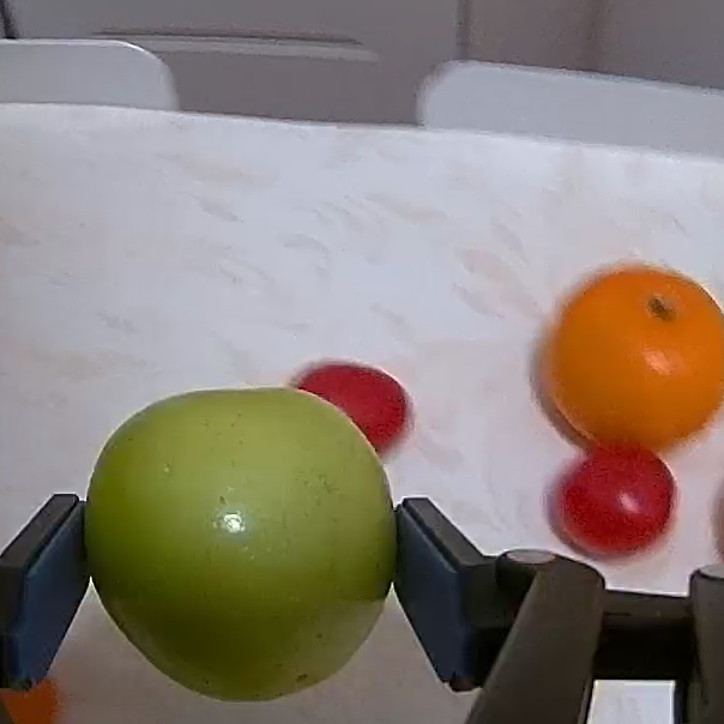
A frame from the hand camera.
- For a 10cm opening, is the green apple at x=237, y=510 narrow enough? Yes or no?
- yes
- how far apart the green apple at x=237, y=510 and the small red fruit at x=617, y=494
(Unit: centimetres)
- 14.2cm
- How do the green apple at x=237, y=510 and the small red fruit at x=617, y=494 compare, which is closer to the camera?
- the green apple
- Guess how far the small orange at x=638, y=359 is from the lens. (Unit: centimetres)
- 22.7cm
